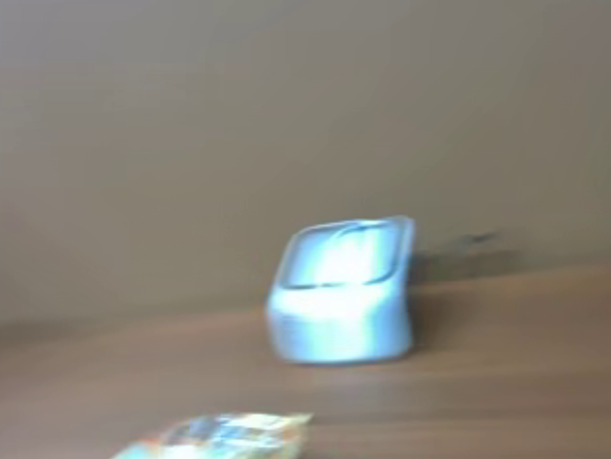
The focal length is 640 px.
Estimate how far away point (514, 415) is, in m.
0.426
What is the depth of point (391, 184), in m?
0.641
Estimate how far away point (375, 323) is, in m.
0.529
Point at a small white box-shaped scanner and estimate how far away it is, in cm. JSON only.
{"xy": [340, 321], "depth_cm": 53.9}
